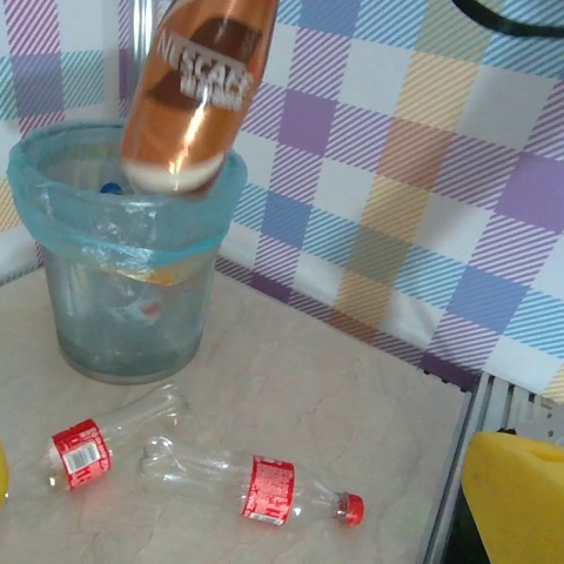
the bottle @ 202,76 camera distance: 8.6 inches
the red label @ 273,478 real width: 1.8 inches
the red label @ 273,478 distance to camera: 18.5 inches
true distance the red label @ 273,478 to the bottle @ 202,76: 15.5 inches
